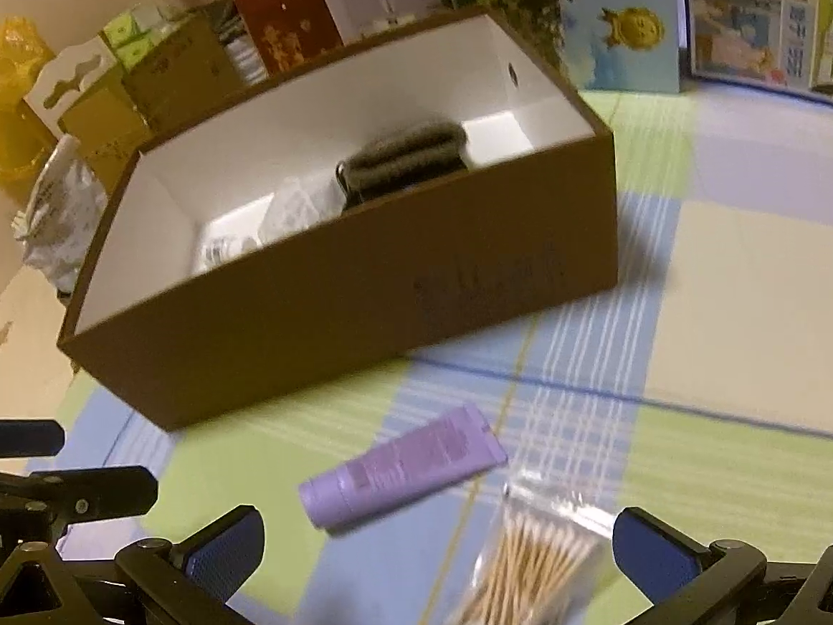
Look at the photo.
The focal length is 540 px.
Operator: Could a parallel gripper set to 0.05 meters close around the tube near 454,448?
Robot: yep
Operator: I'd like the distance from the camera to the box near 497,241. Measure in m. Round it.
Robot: 0.28 meters
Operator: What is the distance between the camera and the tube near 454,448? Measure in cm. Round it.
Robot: 29 centimeters
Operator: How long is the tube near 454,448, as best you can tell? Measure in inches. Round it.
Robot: 4 inches
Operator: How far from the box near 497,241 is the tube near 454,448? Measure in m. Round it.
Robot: 0.11 meters
